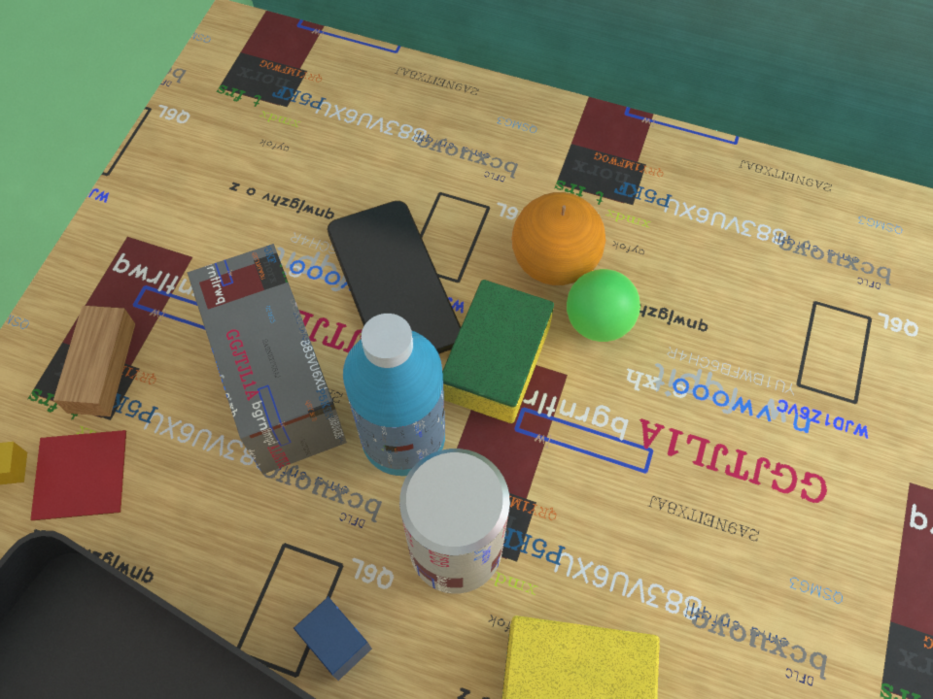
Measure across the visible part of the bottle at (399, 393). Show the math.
Actual size ≈ 6.0 cm
Opposite edges: (348, 397), (442, 391)
Size in the image = √((442 - 348)² + (397 - 391)²) = 94 px
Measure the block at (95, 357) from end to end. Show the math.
Actual size ≈ 8.4 cm
Opposite edges: (80, 414), (108, 308)
Size in the image = √((108 - 80)² + (414 - 308)²) = 110 px
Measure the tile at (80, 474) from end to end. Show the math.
Actual size ≈ 6.4 cm
Opposite edges: (35, 479), (122, 471)
Size in the image = √((122 - 35)² + (479 - 471)²) = 87 px
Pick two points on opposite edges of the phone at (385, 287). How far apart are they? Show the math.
Actual size ≈ 7.2 cm
Opposite edges: (354, 301), (434, 266)
Size in the image = √((434 - 354)² + (301 - 266)²) = 87 px
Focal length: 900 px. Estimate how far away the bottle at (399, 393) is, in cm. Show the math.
Distance = focal length · actual size / size in the image = 900 · 6.0 / 94 = 57.4 cm
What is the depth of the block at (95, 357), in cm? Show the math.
Distance = focal length · actual size / size in the image = 900 · 8.4 / 110 = 68.7 cm
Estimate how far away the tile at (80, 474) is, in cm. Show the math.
Distance = focal length · actual size / size in the image = 900 · 6.4 / 87 = 66.2 cm
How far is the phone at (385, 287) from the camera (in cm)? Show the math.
Distance = focal length · actual size / size in the image = 900 · 7.2 / 87 = 74.5 cm
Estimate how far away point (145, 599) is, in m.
0.63
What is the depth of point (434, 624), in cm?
62.3
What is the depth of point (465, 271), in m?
0.75
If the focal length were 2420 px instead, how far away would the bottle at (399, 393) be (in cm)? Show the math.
Distance = focal length · actual size / size in the image = 2420 · 6.0 / 94 = 154.5 cm
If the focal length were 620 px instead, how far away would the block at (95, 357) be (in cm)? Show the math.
Distance = focal length · actual size / size in the image = 620 · 8.4 / 110 = 47.3 cm
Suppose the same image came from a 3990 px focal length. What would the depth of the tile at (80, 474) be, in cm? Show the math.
Distance = focal length · actual size / size in the image = 3990 · 6.4 / 87 = 293.5 cm
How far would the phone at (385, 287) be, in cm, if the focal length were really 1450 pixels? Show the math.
Distance = focal length · actual size / size in the image = 1450 · 7.2 / 87 = 120.0 cm
